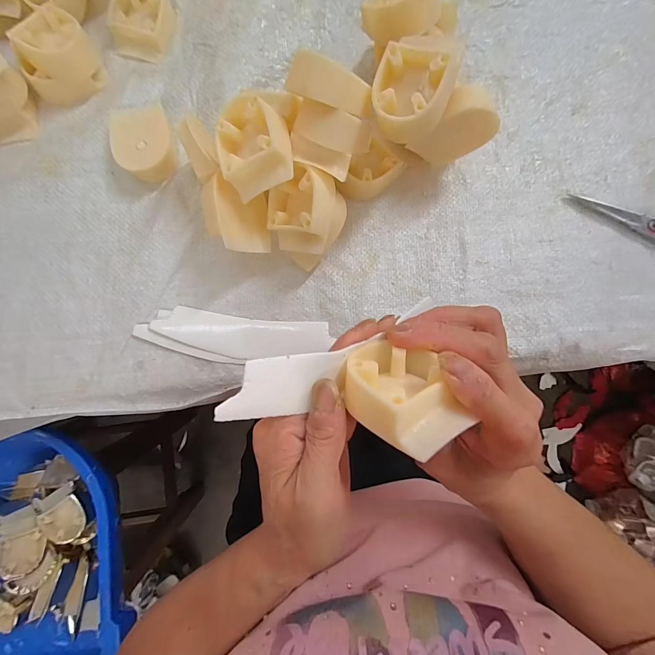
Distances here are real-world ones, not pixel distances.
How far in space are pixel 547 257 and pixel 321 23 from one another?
29.9 cm

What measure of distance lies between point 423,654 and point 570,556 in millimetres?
117

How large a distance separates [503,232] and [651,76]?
21.8 cm

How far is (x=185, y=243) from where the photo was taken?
28.9 cm

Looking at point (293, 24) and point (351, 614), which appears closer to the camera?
point (351, 614)

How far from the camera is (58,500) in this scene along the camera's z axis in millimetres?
418

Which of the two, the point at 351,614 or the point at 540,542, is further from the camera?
the point at 540,542

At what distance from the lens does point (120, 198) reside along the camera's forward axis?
29.4 cm

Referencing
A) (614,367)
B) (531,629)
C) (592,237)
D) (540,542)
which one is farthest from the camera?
(614,367)

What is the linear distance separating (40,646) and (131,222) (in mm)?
656

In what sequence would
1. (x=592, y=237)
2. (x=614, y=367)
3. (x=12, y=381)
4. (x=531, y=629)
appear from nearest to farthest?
(x=531, y=629) < (x=12, y=381) < (x=592, y=237) < (x=614, y=367)

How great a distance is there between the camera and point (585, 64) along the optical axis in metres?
0.32

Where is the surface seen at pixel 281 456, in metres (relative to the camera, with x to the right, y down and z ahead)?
(-0.022, 0.062, 0.160)

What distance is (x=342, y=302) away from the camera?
0.29 metres

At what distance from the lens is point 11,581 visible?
0.38 metres

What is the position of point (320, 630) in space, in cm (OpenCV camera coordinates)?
(-0.4, 16.4, 18.0)

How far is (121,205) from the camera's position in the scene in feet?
0.97

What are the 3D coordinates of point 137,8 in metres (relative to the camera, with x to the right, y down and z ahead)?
(-0.174, -0.291, 0.305)

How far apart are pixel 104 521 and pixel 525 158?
0.56 metres

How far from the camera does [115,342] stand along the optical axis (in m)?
0.28

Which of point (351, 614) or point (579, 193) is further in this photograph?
point (579, 193)

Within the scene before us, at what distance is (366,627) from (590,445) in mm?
1079

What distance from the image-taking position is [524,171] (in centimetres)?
30.5
